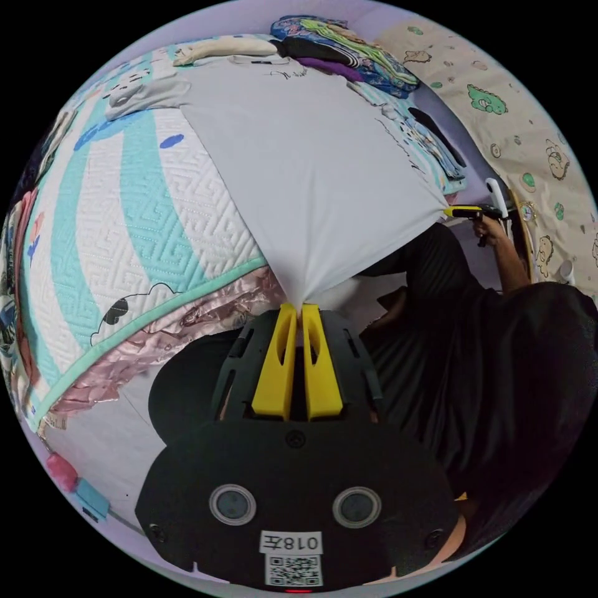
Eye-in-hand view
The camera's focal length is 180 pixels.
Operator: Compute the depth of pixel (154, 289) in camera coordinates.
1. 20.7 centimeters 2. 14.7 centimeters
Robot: 1. 20.7 centimeters
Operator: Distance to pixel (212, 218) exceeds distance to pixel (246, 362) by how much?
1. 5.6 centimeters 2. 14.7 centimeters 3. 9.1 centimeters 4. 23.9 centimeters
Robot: 2. 14.7 centimeters
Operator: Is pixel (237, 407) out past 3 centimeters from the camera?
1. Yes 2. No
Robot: 1. Yes
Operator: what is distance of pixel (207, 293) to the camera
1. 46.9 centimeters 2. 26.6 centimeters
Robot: 2. 26.6 centimeters
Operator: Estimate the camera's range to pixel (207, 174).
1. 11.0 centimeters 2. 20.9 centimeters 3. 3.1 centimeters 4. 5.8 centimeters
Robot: 2. 20.9 centimeters
